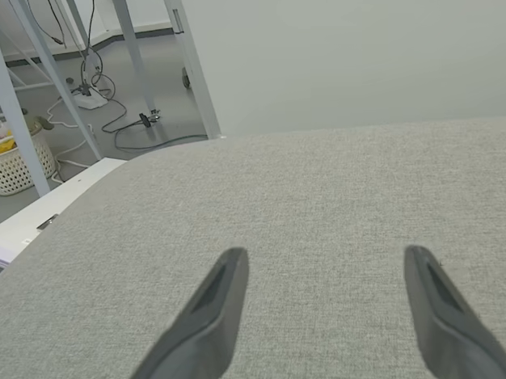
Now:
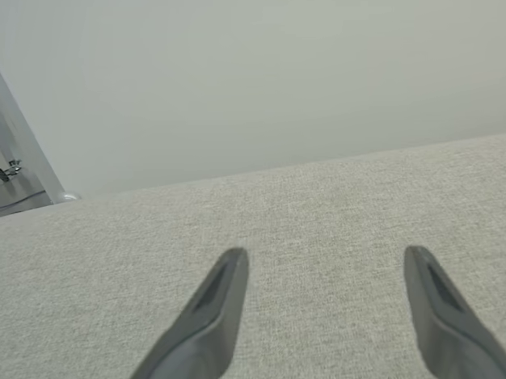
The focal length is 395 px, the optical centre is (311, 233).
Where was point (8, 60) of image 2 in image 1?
[198, 16]
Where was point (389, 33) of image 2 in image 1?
out of view
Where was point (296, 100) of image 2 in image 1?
[435, 66]
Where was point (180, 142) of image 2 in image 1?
[324, 97]
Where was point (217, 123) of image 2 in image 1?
[359, 82]
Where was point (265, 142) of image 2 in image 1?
[399, 103]
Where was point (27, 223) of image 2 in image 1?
[228, 143]
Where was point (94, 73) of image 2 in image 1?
[264, 31]
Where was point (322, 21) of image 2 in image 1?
out of view
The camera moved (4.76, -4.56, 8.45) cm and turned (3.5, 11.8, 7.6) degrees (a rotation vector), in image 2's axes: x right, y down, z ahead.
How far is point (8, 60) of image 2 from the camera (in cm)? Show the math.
Match in image 1: (198, 16)
Lens distortion: too large to triangulate
Depth by eye ~ 48.4 cm
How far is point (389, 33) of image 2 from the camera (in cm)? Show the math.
Match in image 1: out of view, so can't triangulate
Depth by eye ~ 48.2 cm
